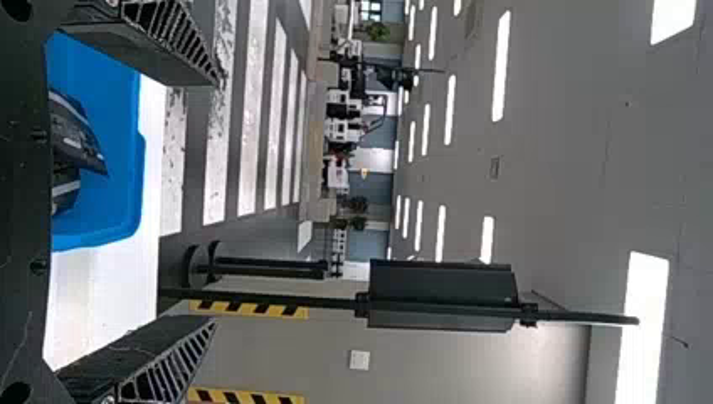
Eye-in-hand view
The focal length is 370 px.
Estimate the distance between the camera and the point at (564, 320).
I'd estimate 5 feet.
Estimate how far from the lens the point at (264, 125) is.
13 feet, roughly.
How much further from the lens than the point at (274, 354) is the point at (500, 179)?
Close to 6 feet.
